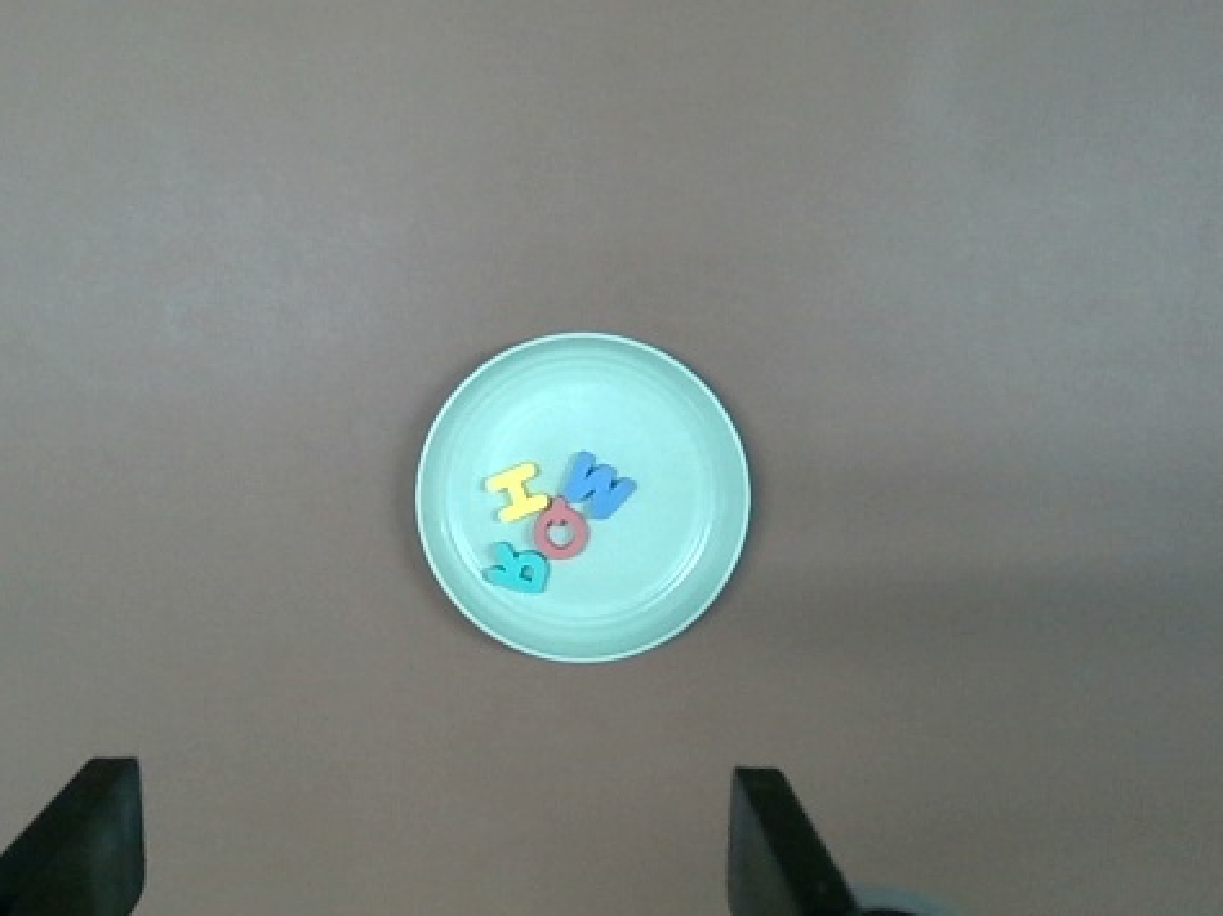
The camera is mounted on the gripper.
width across the mint green plate at column 558, row 396 = 0.200 m
the mint green plate at column 558, row 396 camera range = 0.616 m
